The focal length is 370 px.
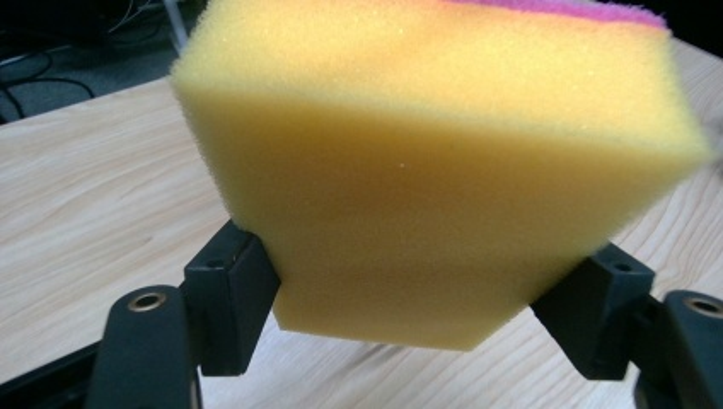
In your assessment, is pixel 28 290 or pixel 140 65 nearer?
pixel 28 290

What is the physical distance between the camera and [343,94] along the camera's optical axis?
41 millimetres

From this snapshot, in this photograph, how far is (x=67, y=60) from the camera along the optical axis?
1.379 m

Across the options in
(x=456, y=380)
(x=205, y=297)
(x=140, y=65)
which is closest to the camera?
(x=205, y=297)

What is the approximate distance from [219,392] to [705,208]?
39.0 centimetres

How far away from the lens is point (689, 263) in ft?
0.885

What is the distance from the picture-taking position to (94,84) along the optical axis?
1.307m

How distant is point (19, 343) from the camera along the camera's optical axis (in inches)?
8.21

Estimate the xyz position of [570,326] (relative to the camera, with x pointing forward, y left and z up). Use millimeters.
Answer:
(76, -43, -25)

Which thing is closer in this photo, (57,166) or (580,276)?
(580,276)

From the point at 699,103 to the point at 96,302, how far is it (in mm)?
588

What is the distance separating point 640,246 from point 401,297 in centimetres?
27.8

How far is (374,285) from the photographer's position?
0.263 feet

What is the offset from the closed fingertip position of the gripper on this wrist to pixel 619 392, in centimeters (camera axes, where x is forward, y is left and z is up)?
(9.8, -13.9, -10.1)

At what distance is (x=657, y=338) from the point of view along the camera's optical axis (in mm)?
63

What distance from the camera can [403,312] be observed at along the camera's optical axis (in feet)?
0.301

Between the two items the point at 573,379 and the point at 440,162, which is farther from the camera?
the point at 573,379

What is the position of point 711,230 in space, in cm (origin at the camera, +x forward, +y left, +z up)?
(29.1, -27.7, -2.1)

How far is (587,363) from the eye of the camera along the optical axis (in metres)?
0.071

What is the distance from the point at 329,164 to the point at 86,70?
171.8cm

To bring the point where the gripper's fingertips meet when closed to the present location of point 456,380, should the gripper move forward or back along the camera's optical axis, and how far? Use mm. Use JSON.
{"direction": "forward", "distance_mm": 97}

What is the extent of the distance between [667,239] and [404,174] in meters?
0.329

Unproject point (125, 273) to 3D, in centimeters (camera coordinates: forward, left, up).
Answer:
(23.7, 15.3, -4.4)

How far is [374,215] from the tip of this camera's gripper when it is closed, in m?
0.056

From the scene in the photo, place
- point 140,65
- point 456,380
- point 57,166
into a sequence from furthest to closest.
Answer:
point 140,65, point 57,166, point 456,380

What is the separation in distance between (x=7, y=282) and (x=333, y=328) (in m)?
0.242

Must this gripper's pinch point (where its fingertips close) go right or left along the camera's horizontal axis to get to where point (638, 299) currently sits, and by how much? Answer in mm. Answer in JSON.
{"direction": "right", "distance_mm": 40}
